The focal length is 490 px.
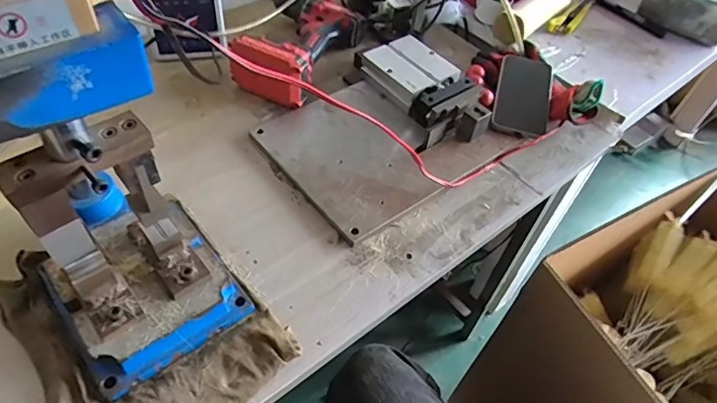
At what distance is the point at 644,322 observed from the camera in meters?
0.72

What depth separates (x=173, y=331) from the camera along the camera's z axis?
439 millimetres

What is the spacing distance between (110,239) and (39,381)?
139 millimetres

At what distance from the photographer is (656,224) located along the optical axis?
813 millimetres

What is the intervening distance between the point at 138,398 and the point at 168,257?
12.6 centimetres

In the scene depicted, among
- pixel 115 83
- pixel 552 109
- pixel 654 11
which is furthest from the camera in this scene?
pixel 654 11

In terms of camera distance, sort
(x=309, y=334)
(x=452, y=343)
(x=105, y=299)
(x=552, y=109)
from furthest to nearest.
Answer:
(x=452, y=343) → (x=552, y=109) → (x=309, y=334) → (x=105, y=299)

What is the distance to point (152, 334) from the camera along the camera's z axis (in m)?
0.43

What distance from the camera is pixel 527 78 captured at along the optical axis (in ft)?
2.65

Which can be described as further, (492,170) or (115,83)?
(492,170)

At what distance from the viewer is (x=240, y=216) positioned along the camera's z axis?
22.64 inches

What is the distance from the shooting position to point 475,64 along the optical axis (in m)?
0.78

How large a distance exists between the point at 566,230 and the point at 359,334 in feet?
4.27

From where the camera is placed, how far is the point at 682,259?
0.76m

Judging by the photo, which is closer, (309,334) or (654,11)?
(309,334)

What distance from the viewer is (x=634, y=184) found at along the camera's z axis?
170.1 centimetres

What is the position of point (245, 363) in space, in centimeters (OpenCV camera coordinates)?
(-10.4, 15.0, 45.2)

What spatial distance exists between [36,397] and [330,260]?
0.30 meters

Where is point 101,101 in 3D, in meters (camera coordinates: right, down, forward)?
(-0.148, -0.057, 0.284)

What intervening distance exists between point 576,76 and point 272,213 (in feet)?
1.80

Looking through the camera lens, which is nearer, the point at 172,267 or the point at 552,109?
the point at 172,267

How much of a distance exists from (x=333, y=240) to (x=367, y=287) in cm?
7.1

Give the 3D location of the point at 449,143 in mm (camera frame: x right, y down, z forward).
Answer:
(124, -79, 675)
